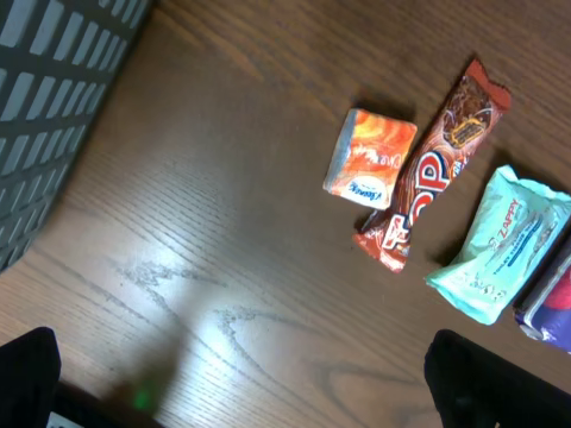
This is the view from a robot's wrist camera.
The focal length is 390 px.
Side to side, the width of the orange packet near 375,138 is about 5.5 cm.
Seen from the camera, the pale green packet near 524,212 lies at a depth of 30.8 cm.
